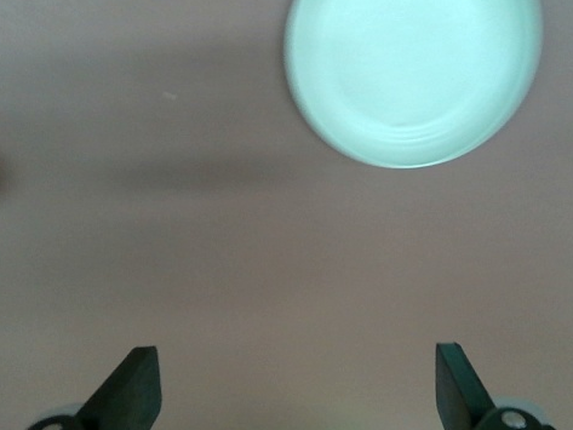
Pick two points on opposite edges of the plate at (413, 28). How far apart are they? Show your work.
Physical size ≈ 23.8 cm
Opposite edges: (285, 39), (540, 39)
Size in pixels = 540 − 285 = 255 px
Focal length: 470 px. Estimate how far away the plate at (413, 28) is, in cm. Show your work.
Depth = focal length × physical size / size in pixels = 470 × 23.8 / 255 = 43.9 cm
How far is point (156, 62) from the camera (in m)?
0.446
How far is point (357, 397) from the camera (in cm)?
59.1
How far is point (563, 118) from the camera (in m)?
0.470
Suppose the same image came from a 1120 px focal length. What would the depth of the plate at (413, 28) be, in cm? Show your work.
Depth = focal length × physical size / size in pixels = 1120 × 23.8 / 255 = 104.5 cm
